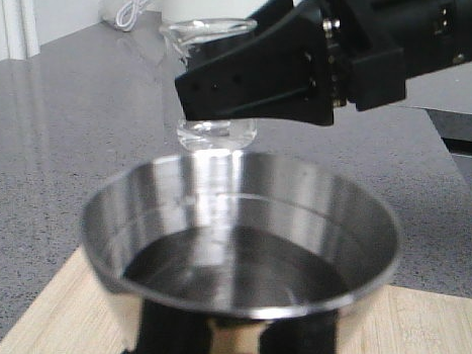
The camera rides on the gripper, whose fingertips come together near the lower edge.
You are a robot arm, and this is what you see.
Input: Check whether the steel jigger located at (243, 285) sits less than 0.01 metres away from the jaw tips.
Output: No
